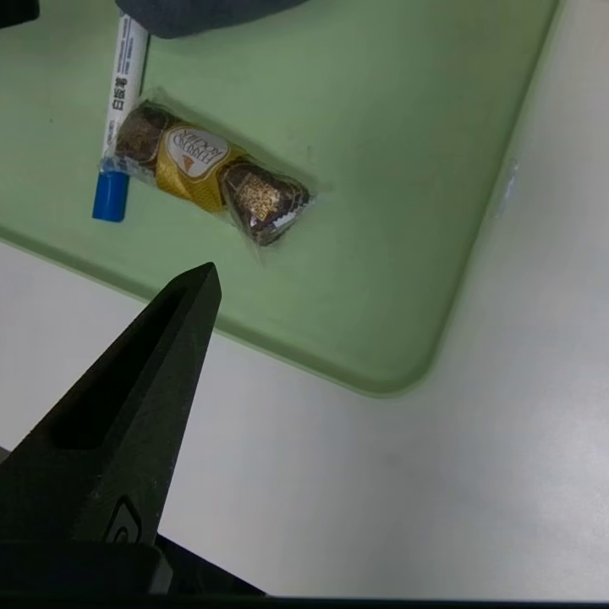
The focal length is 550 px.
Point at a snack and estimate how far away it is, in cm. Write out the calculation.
Position in the image: (169, 153)
Edges: (195, 203), (227, 141)
Size in the image = √((227 − 195)² + (203 − 141)²) = 70 px
Real size ≈ 3.8 cm
Depth = focal length × real size ÷ size in the image = 550 × 3.8 ÷ 70 = 29.9 cm
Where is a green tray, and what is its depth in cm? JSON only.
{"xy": [372, 87], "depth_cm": 29.8}
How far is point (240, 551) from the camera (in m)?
0.332
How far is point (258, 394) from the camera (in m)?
0.325
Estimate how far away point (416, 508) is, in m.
0.302
